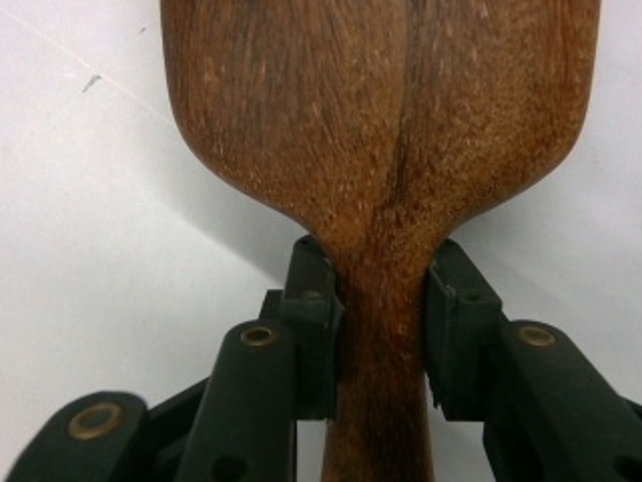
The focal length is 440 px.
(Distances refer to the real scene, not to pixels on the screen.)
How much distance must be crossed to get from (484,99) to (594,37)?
0.069ft

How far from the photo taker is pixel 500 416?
0.066 m

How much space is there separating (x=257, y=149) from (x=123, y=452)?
0.144 feet

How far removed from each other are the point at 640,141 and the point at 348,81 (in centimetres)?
9.2

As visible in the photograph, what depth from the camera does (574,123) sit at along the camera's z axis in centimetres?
6.7

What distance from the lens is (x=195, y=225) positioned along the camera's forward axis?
0.113 m

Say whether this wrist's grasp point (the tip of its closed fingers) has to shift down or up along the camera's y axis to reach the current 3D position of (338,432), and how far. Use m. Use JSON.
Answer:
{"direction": "down", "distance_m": 0.028}

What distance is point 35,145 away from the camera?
0.114 metres

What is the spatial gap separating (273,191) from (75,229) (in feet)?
0.232

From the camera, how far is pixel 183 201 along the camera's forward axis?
4.45 inches

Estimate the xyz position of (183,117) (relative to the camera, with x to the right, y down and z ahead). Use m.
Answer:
(-0.021, -0.019, 0.069)

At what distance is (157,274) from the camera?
0.113 m

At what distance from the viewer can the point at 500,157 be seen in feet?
0.217

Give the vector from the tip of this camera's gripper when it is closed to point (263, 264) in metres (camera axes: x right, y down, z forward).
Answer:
(-0.027, -0.001, 0.000)

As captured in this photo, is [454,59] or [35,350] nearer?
[454,59]

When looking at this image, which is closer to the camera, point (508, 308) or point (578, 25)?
point (578, 25)

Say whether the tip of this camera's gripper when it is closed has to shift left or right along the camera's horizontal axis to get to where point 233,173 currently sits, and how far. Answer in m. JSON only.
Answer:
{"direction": "left", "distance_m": 0.027}

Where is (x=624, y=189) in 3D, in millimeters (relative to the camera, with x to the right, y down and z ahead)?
(79, -13, 110)

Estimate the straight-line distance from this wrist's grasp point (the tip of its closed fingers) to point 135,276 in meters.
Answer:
0.060

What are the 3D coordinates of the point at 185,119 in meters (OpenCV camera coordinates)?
(-0.021, -0.019, 0.068)

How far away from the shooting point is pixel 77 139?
11.4 cm

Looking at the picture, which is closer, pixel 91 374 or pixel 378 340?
pixel 378 340

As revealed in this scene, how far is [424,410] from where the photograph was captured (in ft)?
0.254

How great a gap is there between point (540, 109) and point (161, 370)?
103mm

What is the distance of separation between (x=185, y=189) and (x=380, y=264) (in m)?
0.064
